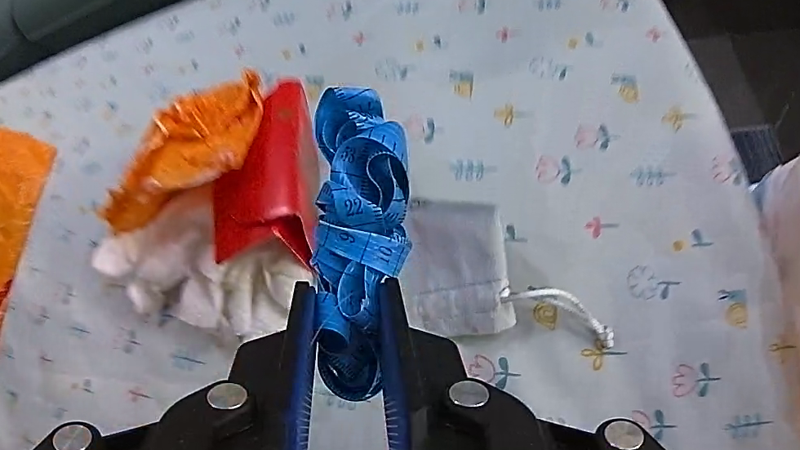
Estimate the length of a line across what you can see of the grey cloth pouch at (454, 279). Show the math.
True size ≈ 6.2 cm
Opposite edges: (443, 201), (463, 336)
Size in the image = √((463 - 443)² + (336 - 201)²) = 136 px
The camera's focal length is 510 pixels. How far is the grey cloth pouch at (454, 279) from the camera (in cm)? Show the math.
Distance = focal length × true size / size in the image = 510 × 6.2 / 136 = 23.2 cm
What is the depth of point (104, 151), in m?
0.379
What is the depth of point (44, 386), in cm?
28.6
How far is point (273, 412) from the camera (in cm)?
7.5
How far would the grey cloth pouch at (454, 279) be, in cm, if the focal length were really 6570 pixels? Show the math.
Distance = focal length × true size / size in the image = 6570 × 6.2 / 136 = 299.5 cm
